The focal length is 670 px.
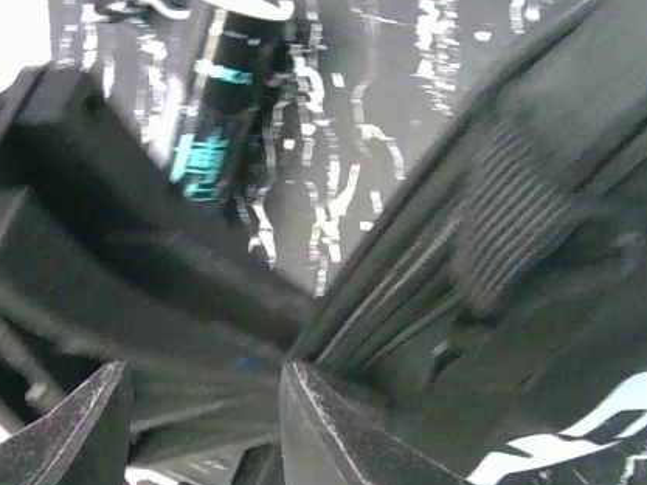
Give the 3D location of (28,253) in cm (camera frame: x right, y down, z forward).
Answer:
(-6.1, 0.2, 13.3)

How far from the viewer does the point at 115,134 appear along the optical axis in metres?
0.163

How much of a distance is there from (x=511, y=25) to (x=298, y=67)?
0.155 meters

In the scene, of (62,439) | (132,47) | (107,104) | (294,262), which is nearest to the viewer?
(62,439)

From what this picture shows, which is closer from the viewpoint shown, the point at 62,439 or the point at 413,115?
the point at 62,439

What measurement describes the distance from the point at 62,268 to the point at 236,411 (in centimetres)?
7.0

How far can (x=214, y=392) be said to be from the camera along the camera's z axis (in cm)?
17.5

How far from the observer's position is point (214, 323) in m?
0.180

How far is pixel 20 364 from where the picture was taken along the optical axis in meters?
0.152

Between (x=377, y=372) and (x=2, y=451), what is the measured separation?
0.110m

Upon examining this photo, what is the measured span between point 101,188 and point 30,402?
2.36 inches

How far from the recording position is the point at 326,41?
17.66 inches

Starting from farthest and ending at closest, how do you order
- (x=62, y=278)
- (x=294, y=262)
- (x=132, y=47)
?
(x=132, y=47), (x=294, y=262), (x=62, y=278)

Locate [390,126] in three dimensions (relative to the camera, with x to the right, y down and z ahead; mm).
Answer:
(38, -68, 415)

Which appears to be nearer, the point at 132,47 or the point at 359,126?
the point at 359,126

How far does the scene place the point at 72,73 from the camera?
157 millimetres

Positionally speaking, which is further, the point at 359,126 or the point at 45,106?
the point at 359,126

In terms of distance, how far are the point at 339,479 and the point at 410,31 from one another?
0.355 m

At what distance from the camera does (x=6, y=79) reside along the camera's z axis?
78.9 cm

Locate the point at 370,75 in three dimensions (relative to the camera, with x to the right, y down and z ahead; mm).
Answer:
(26, -101, 425)

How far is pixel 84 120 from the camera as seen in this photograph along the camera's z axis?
0.154 meters

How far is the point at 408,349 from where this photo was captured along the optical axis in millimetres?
175

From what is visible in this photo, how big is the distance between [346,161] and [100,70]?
1.191 feet
